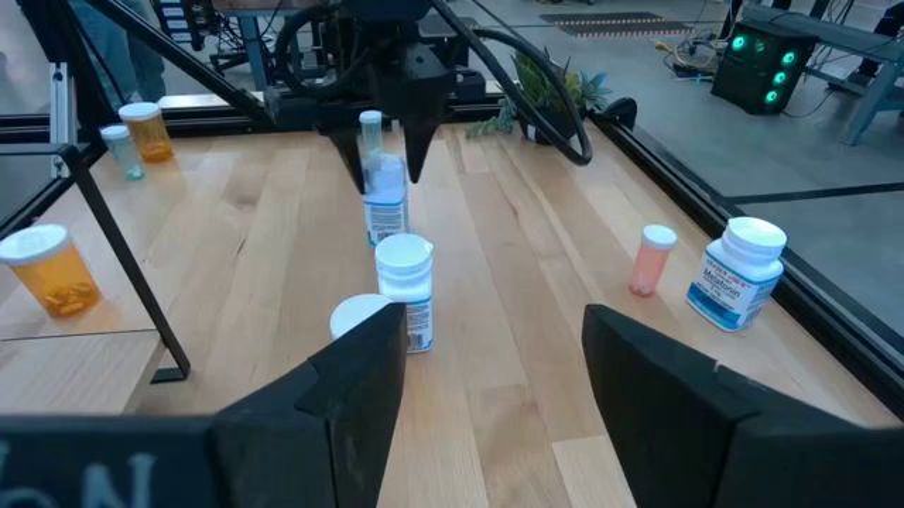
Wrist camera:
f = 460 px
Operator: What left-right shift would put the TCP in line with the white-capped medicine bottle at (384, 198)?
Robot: Left by 7.4 centimeters
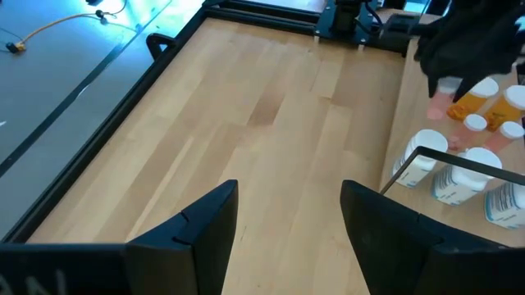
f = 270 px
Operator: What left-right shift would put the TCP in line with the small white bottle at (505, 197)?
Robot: Right by 29.1 centimeters
